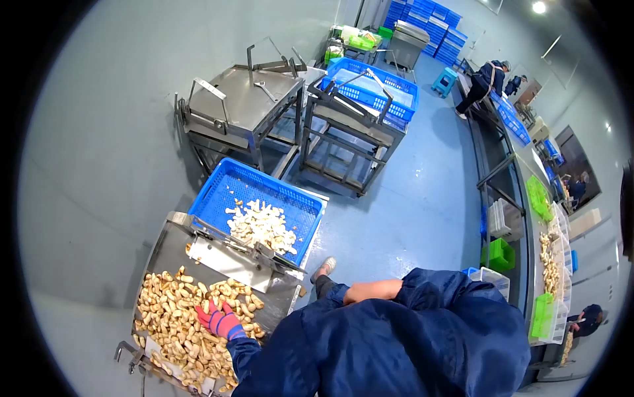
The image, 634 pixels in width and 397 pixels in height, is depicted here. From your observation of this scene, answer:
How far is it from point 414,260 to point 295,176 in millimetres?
1148

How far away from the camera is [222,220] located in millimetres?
873

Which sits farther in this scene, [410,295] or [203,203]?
[203,203]

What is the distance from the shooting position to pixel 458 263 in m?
1.520

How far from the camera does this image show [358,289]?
1.263 feet

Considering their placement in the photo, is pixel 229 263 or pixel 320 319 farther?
pixel 229 263

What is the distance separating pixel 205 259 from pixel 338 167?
1.330 meters

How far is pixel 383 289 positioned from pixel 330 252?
3.542 ft

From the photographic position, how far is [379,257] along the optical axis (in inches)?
57.58

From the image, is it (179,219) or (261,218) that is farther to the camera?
(261,218)

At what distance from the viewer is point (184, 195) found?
1.141 meters

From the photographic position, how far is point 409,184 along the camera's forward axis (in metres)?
1.816

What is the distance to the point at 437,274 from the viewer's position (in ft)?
1.091

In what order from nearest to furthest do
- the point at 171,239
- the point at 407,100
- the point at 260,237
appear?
the point at 171,239 → the point at 260,237 → the point at 407,100

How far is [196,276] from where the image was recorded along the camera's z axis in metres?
0.571

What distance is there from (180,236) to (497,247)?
2255mm

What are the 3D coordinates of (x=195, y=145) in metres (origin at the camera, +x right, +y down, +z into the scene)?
(-0.870, -0.424, 1.081)

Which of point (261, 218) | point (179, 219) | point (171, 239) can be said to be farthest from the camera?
point (261, 218)

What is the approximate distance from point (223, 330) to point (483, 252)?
2133 millimetres

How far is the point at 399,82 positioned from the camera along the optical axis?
1.175 meters

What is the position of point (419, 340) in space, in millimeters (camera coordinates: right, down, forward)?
(97, 137, 167)

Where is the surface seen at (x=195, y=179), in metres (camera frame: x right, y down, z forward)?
(-0.935, -0.223, 1.211)

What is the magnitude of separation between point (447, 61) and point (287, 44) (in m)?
7.226
